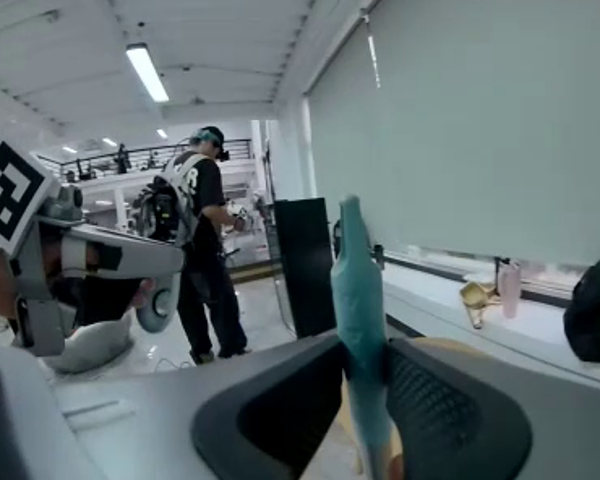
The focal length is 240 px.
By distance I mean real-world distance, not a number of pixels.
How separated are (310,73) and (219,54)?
1.095m

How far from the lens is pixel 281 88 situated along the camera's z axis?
3416 mm

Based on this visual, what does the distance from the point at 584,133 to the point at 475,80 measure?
582 millimetres

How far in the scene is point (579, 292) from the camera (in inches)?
17.23

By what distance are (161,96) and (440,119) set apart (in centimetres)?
315.1

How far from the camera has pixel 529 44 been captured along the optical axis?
519 mm

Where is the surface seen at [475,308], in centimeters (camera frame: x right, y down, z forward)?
(80.8, 34.8, 94.4)

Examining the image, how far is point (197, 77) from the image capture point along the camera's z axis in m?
2.869

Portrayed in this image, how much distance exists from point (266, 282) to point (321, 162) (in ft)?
6.038

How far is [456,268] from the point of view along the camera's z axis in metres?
1.384

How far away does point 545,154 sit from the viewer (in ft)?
1.993

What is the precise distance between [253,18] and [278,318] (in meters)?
2.890

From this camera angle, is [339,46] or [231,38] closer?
[339,46]

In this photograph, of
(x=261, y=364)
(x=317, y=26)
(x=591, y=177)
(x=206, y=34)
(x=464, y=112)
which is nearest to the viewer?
(x=261, y=364)

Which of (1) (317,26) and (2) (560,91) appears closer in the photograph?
(2) (560,91)

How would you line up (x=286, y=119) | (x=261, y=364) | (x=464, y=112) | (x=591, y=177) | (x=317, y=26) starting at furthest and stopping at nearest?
(x=286, y=119), (x=317, y=26), (x=464, y=112), (x=591, y=177), (x=261, y=364)

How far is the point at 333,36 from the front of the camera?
6.270ft

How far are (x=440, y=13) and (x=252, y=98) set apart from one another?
3478 millimetres

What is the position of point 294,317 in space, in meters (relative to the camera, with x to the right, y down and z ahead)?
(-0.053, 0.562, 1.798)

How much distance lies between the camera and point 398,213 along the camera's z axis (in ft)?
5.517

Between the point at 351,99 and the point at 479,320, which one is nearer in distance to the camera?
the point at 479,320

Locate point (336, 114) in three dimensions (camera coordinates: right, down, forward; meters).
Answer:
(0.331, -1.303, 2.343)

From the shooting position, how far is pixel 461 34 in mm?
806
